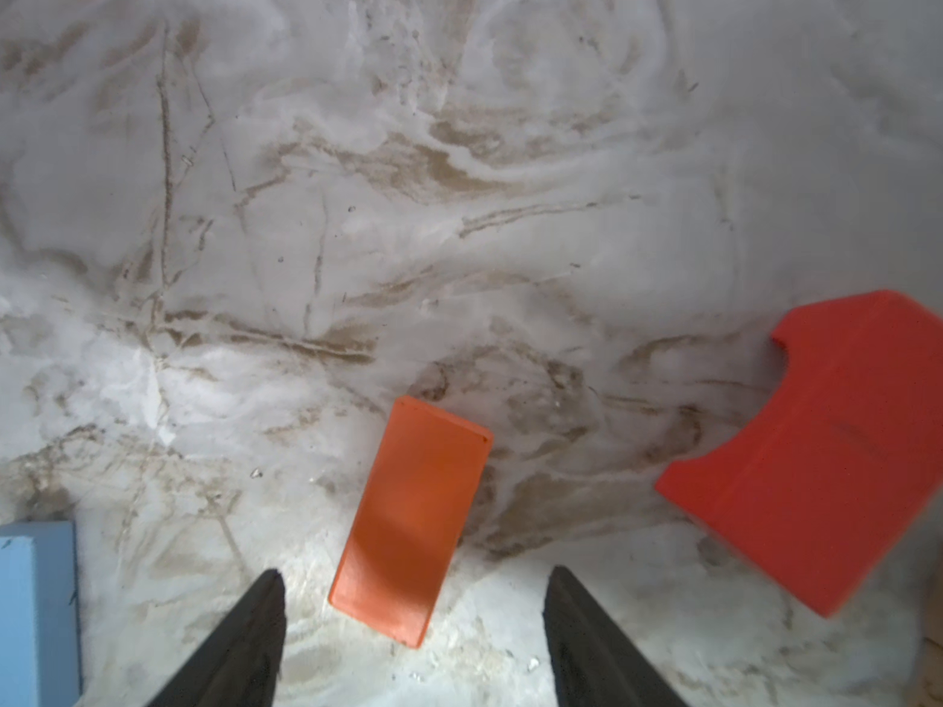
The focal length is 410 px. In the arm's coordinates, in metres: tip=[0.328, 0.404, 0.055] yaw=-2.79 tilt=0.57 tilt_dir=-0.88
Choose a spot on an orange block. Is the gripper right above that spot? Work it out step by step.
Orange block: pixel (413, 520)
Where the gripper would land: (425, 558)
Offset right in the image ≈ -0.003 m
Offset up in the image ≈ 0.010 m
Image right, in the arm's axes = (cos(yaw), sin(yaw)) = (cos(-2.79), sin(-2.79)) = (-0.939, -0.344)
Image up, in the arm's axes = (-sin(yaw), cos(yaw)) = (0.344, -0.939)
Move = offset right × image right + offset up × image up = -0.003 × (-0.939, -0.344) + 0.010 × (0.344, -0.939) = (0.006, -0.008) m
Target = tip + move = (0.328, 0.404) + (0.006, -0.008) = (0.334, 0.396) m
Distance to move = √(0.006² + (-0.008)²) = 0.010 m
Lined up (within 0.02 m)? 0.010 < 0.02, so yes
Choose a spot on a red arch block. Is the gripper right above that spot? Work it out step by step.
Red arch block: pixel (843, 457)
Where the gripper would land: (425, 558)
Offset right in the image ≈ 0.091 m
Offset up in the image ≈ 0.031 m
Image right, in the arm's axes = (cos(yaw), sin(yaw)) = (cos(-2.79), sin(-2.79)) = (-0.939, -0.344)
Image up, in the arm's axes = (-sin(yaw), cos(yaw)) = (0.344, -0.939)
Move = offset right × image right + offset up × image up = 0.091 × (-0.939, -0.344) + 0.031 × (0.344, -0.939) = (-0.075, -0.060) m
Target = tip + move = (0.328, 0.404) + (-0.075, -0.060) = (0.253, 0.344) m
Distance to move = √((-0.075)² + (-0.060)²) = 0.096 m
Lined up (within 0.02 m)? 0.096 ≥ 0.02, so no
